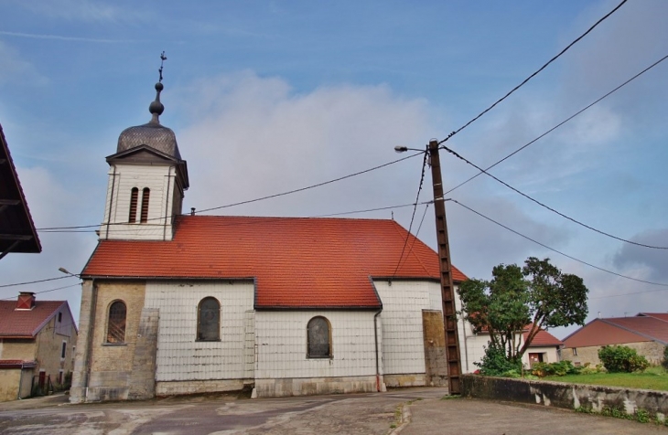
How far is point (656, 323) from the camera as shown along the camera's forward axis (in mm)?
50500

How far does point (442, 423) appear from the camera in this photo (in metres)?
10.4

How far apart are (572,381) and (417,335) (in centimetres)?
1315

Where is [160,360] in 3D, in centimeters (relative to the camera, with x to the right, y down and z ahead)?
(-800, 661, 2336)

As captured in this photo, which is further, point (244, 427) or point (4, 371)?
point (4, 371)

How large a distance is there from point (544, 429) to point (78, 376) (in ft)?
68.4

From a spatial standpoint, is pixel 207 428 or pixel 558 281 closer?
pixel 207 428

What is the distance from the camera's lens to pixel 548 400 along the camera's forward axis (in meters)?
11.3

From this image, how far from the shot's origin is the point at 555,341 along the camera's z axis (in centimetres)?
4462

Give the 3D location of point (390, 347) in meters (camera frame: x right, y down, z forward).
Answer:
(2.77, 6.42, 24.92)

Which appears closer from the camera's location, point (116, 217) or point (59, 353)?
point (116, 217)

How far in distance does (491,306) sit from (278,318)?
448 inches

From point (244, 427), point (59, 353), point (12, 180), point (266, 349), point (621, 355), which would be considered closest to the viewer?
point (12, 180)

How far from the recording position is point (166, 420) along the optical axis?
1409cm

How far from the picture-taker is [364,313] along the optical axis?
80.3ft

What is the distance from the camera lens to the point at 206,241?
2688cm

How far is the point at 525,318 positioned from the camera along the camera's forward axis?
1524 centimetres

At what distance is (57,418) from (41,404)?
11.8 metres

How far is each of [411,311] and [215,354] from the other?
9.82 m

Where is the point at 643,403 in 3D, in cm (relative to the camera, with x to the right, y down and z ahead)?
(551, 331, 901)

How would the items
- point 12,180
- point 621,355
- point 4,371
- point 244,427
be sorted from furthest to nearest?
point 4,371, point 621,355, point 244,427, point 12,180

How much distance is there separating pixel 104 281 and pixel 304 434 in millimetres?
17133

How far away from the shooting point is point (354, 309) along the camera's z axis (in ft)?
79.7
